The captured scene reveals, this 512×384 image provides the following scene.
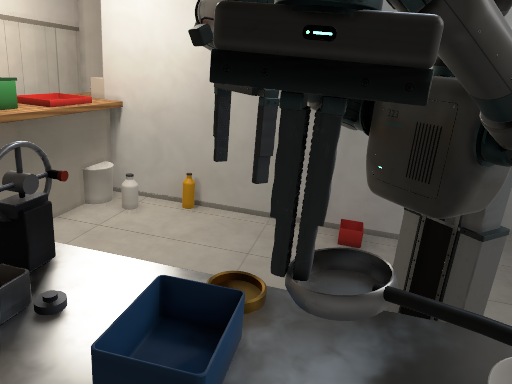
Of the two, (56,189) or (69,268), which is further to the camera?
(56,189)

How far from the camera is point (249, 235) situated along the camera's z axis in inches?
122.88

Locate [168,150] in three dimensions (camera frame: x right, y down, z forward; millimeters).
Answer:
(-793, -376, 3583)

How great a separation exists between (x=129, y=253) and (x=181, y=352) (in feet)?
7.38

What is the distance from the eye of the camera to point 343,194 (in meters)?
3.30

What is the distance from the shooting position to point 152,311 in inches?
23.51

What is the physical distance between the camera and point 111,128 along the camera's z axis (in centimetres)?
366.4

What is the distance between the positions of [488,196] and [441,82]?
272 mm

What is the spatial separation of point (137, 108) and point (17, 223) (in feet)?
9.92

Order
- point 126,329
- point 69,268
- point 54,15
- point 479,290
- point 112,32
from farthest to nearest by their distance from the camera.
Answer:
1. point 54,15
2. point 112,32
3. point 479,290
4. point 69,268
5. point 126,329

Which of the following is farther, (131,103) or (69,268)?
(131,103)

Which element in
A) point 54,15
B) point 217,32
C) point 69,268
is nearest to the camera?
point 217,32

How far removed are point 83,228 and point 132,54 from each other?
1.54 meters

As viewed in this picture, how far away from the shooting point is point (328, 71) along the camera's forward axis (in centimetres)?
22.7

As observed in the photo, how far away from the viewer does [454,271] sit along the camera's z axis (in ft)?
3.37

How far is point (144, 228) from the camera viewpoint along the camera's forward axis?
3078 mm

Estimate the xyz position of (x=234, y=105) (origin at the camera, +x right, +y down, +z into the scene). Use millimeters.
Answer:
(-181, -727, 3319)

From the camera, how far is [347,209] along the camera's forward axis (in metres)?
3.33

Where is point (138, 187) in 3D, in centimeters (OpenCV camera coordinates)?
(-112.0, -4.3, 376.8)

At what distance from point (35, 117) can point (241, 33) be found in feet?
9.23

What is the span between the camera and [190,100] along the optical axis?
3401 millimetres

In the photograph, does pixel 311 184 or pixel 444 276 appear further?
pixel 444 276

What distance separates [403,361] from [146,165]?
337.1 cm
